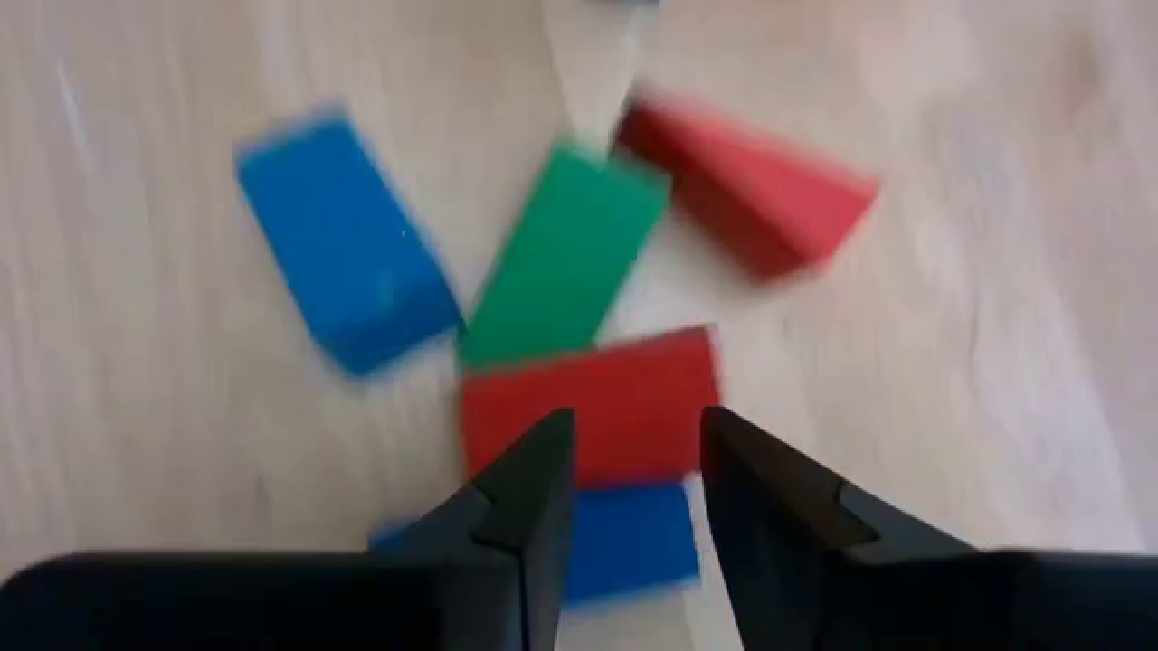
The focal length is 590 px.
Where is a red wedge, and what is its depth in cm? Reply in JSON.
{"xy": [746, 179], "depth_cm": 13.4}
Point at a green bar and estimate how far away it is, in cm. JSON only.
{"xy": [563, 255], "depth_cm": 13.8}
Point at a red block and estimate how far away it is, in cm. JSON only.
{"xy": [588, 402], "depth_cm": 12.7}
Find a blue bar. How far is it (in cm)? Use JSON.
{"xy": [344, 235], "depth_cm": 12.7}
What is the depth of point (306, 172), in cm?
13.4
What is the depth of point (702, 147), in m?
0.134
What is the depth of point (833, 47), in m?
0.178
